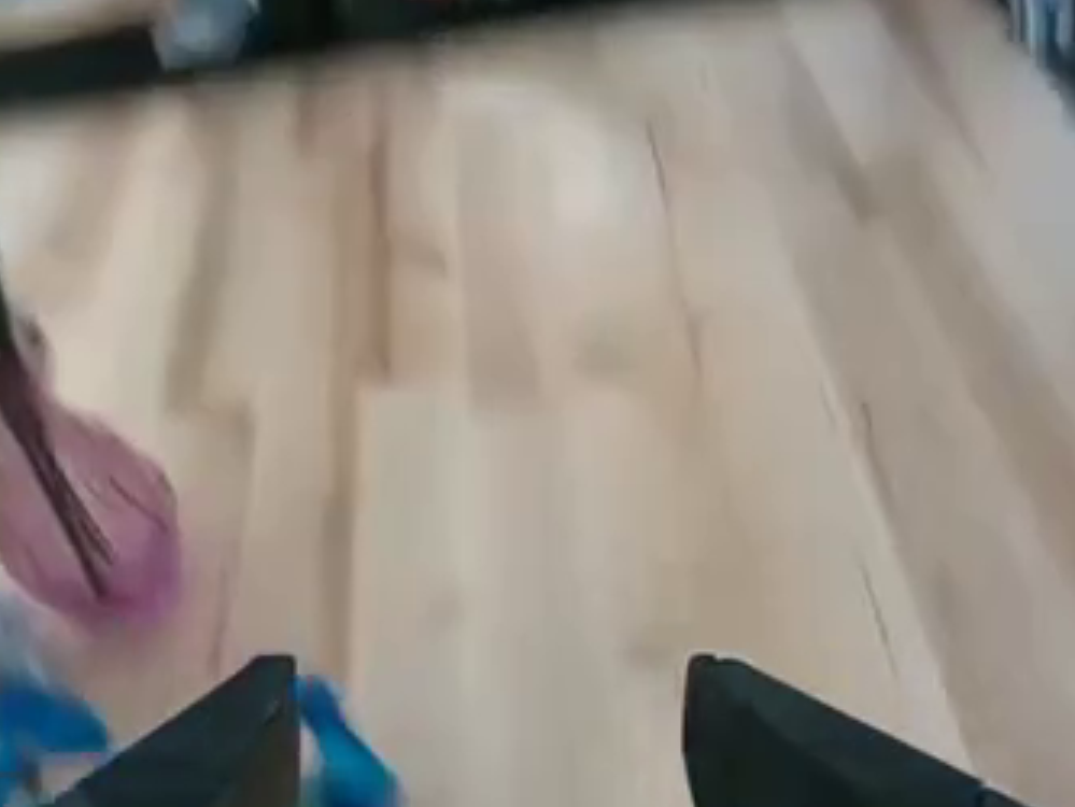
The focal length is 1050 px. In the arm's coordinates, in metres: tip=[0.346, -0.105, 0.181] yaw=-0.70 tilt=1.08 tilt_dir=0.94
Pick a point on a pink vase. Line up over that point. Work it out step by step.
Pink vase: at (114, 592)
Where the gripper would land: below the picture
Gap right in the picture ~ -0.132 m
Gap up in the picture ~ 0.157 m
Picture right, in the arm's axes = (cos(yaw), sin(yaw)) = (cos(-0.70), sin(-0.70)) = (0.765, -0.644)
Picture up, in the arm's axes = (-sin(yaw), cos(yaw)) = (0.644, 0.765)
Move = gap right * picture right + gap up * picture up = -0.132 * (0.765, -0.644) + 0.157 * (0.644, 0.765) = (0.000, 0.205) m
New position = tip + move = (0.346, -0.105) + (0.000, 0.205) = (0.346, 0.100) m
Length of the move = sqrt(0.000**2 + 0.205**2) = 0.205 m
Lined up to begin with (within 0.02 m)? 0.205 >= 0.02, so no
